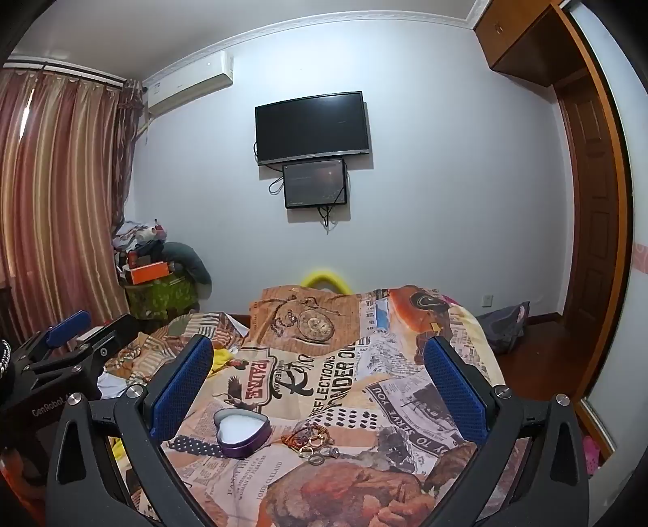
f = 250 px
The distance between the camera and the spot at [501, 122] comes out to one hundred twenty-one centimetres.
The spot at [151, 283] lies at roughly one hundred forty-six centimetres from the camera.
By my estimate, the spot at [282, 104] is one hundred forty-two centimetres from the camera.
